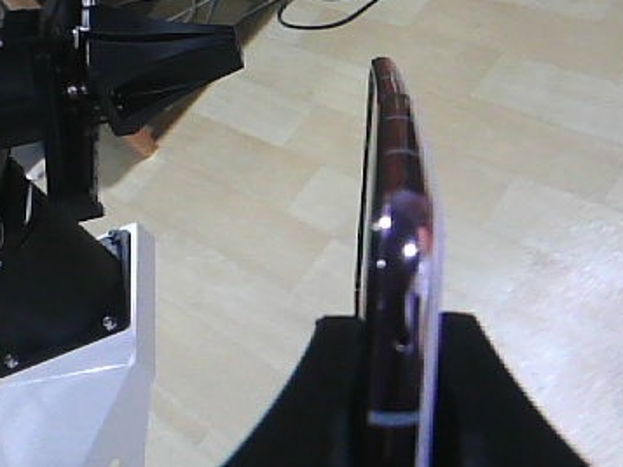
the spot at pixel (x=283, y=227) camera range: 163 centimeters
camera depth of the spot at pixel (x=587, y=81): 153 centimeters
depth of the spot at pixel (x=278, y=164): 173 centimeters
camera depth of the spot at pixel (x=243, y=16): 206 centimeters
